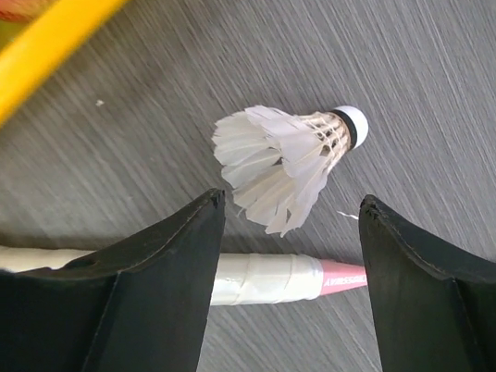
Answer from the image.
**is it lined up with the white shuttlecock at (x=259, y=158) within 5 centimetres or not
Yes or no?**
yes

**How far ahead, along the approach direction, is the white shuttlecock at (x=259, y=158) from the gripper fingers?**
1.9 inches

